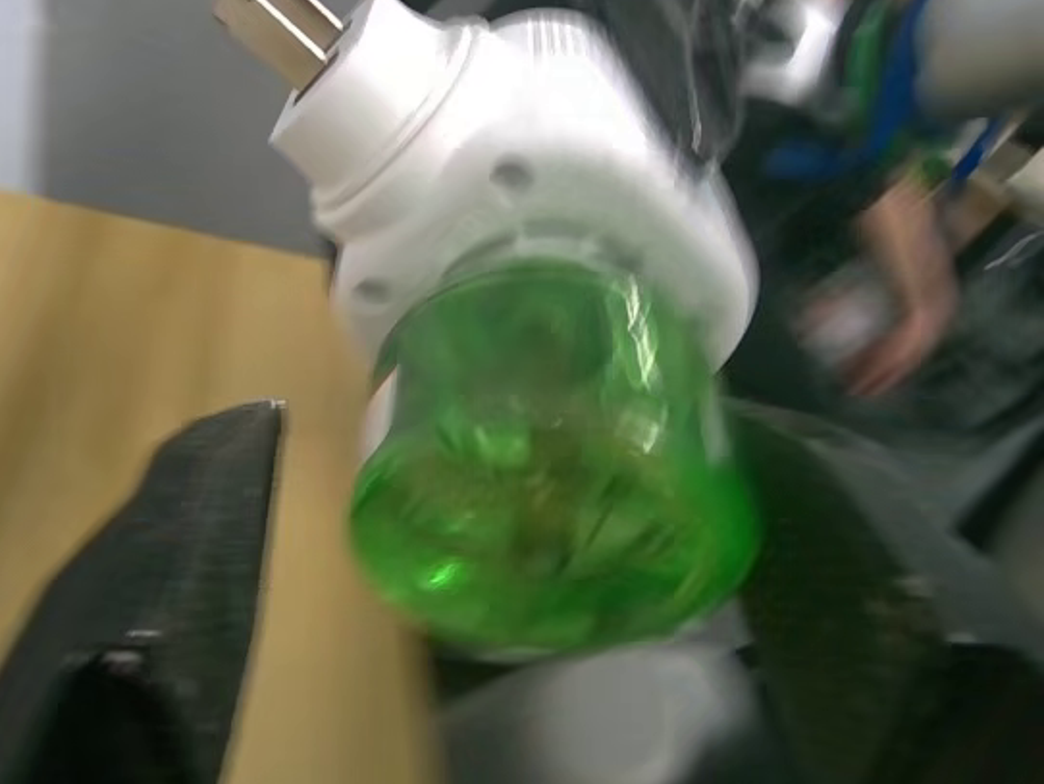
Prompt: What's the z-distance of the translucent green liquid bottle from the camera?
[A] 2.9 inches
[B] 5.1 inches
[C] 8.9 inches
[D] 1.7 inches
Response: [A]

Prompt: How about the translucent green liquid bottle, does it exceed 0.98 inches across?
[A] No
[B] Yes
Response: [B]

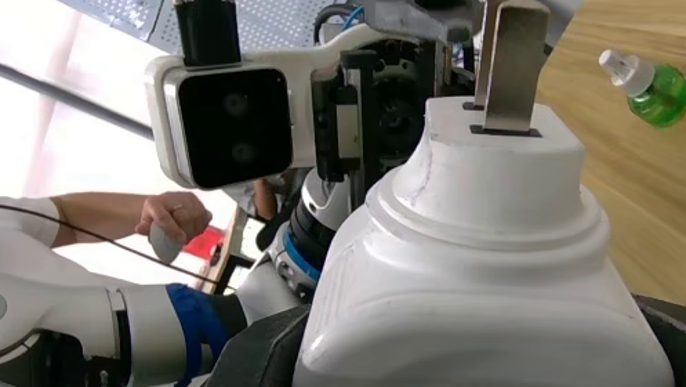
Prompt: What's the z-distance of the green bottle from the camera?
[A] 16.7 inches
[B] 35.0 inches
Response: [A]

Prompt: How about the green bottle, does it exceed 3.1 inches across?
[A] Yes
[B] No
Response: [B]

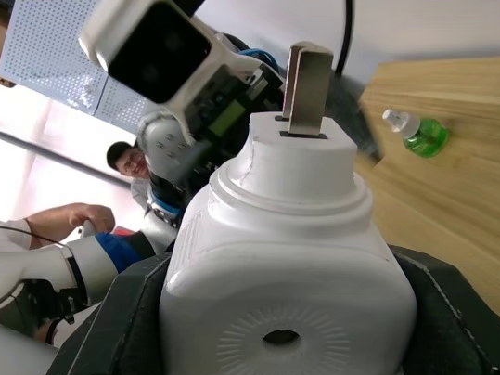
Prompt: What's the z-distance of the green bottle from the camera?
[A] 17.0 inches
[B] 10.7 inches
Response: [A]

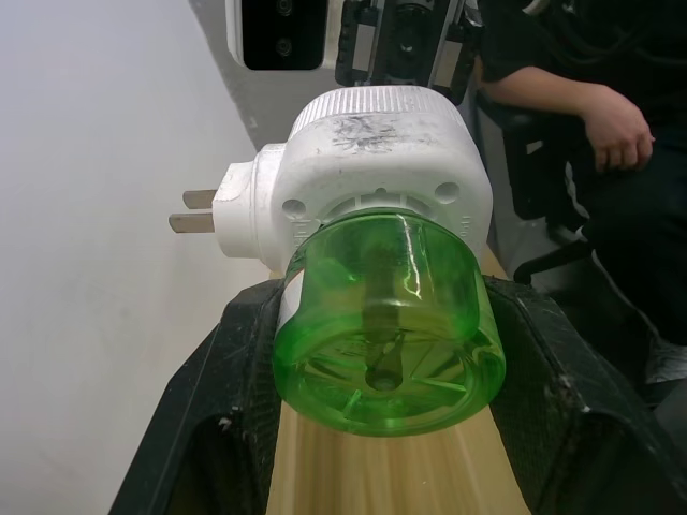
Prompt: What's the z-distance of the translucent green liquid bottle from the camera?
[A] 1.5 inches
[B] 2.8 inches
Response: [B]

